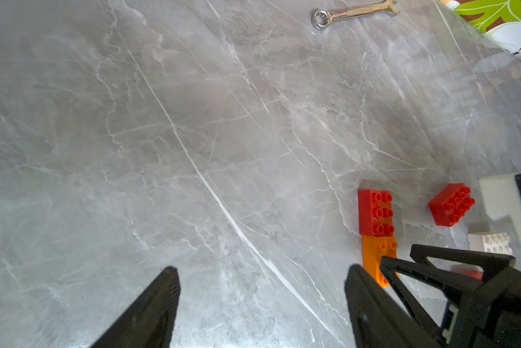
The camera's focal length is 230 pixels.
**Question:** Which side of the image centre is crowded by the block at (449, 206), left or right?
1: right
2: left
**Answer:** 1

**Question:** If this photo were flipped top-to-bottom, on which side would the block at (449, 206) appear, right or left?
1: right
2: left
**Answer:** 1

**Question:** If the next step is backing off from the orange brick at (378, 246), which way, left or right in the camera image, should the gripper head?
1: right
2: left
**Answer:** 2

